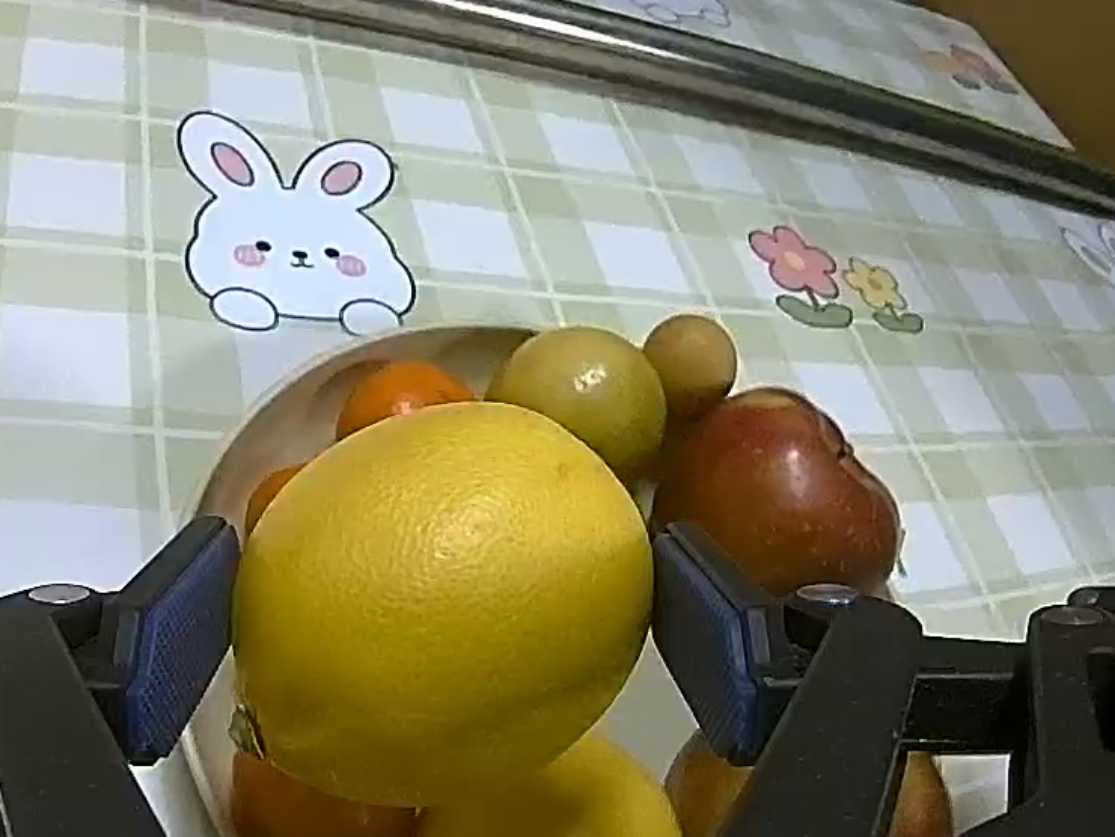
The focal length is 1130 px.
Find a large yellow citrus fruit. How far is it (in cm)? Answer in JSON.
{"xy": [446, 587], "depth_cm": 12.2}
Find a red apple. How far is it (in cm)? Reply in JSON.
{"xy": [764, 471], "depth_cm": 25.6}
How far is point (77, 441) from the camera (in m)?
0.261
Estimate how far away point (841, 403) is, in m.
0.378
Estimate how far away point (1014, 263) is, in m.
0.500
